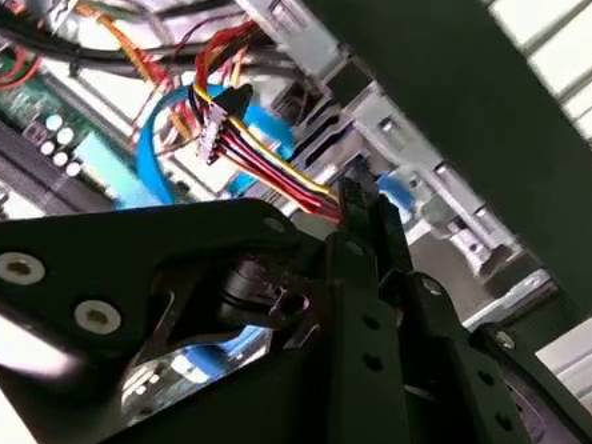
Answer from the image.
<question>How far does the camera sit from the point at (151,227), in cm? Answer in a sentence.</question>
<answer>The point at (151,227) has a depth from the camera of 9.4 cm.</answer>
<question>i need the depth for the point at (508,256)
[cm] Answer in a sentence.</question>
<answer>The z-distance from the camera to the point at (508,256) is 18.9 cm.</answer>
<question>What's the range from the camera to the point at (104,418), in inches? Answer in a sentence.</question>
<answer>Seen from the camera, the point at (104,418) lies at a depth of 2.8 in.</answer>
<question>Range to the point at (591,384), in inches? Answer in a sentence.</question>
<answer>The depth of the point at (591,384) is 17.3 in.</answer>
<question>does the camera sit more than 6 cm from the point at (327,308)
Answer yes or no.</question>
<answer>yes</answer>
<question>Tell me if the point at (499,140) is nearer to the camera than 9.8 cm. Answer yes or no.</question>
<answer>no</answer>
